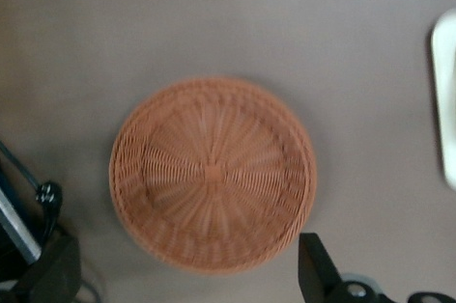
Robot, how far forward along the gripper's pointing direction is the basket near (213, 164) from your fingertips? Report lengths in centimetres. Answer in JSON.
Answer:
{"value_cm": 39.2}
